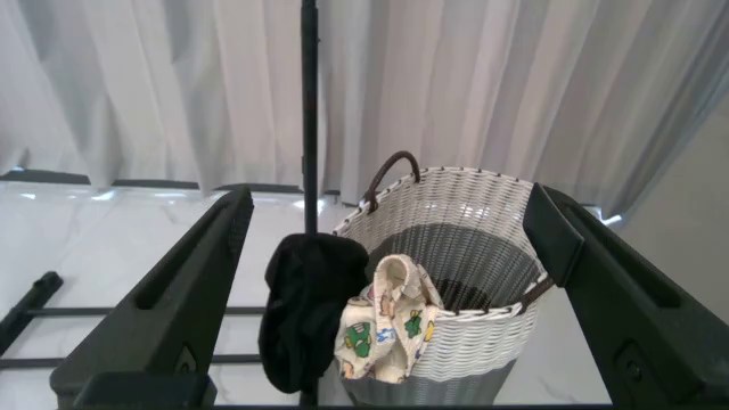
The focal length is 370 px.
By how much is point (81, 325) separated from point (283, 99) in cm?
88.1

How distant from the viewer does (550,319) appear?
3.417ft

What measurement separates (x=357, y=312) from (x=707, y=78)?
1.415m

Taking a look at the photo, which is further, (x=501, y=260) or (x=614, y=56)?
(x=614, y=56)

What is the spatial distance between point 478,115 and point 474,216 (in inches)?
23.88

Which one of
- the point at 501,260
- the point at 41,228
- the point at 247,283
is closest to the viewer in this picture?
the point at 501,260

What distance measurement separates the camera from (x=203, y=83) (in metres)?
1.235

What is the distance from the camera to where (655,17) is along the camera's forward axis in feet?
3.668

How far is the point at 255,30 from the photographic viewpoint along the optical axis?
3.776 ft

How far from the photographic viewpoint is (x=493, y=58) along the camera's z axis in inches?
45.73

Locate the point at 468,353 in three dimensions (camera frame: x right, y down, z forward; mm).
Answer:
(142, 196, 487)

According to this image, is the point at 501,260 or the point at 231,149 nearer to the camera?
the point at 501,260

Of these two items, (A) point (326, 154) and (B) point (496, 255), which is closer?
(B) point (496, 255)

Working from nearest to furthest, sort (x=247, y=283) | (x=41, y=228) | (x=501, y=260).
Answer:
(x=501, y=260) → (x=247, y=283) → (x=41, y=228)

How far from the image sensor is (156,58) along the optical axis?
1.185m

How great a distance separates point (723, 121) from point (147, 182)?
1.818 meters

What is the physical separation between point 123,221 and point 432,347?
3.924 feet

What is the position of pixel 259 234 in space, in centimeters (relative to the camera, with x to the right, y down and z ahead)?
(-34.9, 9.4, 125.1)

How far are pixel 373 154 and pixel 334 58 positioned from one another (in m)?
0.354

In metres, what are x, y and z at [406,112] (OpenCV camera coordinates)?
(0.154, -0.329, 1.285)

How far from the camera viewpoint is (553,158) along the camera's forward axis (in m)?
1.384

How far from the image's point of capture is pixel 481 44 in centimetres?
115.9

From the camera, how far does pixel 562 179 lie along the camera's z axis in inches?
56.93
